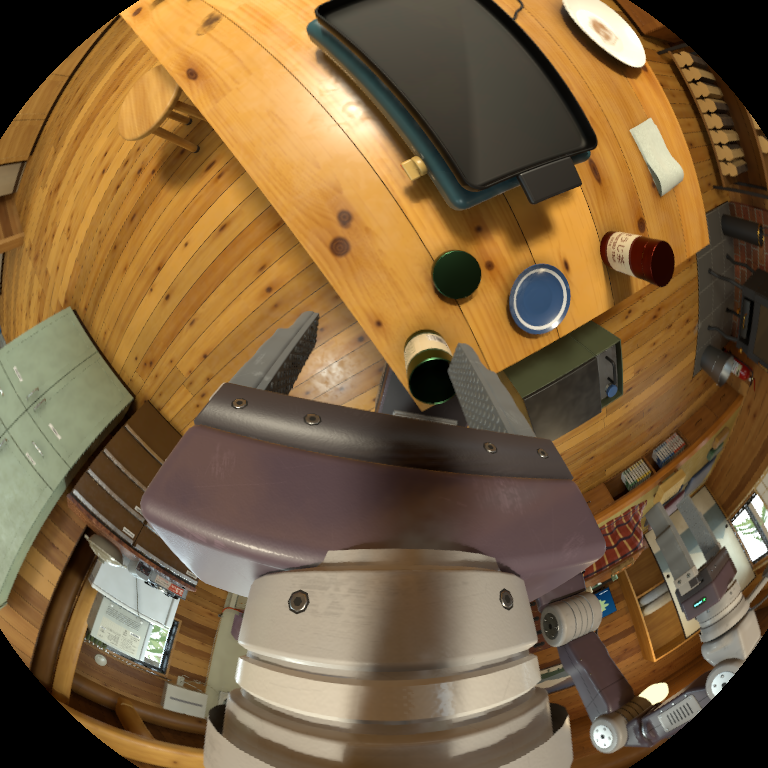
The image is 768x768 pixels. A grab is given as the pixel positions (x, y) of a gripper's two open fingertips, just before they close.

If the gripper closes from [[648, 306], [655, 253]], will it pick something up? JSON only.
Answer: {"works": false, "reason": "finger_hits_object"}

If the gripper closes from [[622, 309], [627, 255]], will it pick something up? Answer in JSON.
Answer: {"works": false, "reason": "misses"}

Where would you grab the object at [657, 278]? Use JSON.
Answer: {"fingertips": [[645, 286], [651, 232]]}

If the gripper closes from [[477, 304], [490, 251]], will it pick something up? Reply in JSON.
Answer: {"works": false, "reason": "slips"}

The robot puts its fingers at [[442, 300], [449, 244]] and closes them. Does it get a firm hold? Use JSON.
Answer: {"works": true}

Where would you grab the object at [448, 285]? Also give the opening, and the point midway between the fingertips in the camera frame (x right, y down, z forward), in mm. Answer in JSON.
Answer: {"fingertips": [[439, 297], [470, 248]], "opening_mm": 90, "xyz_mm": [105, -164, 376]}

